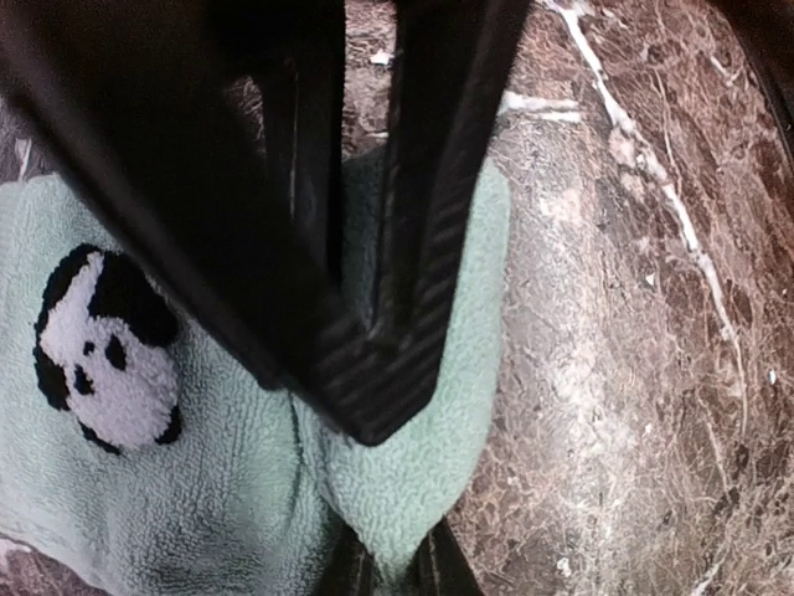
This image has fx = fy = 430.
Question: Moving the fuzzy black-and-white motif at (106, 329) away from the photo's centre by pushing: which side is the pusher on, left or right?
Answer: right

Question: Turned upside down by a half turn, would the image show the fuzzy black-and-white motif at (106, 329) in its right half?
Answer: yes

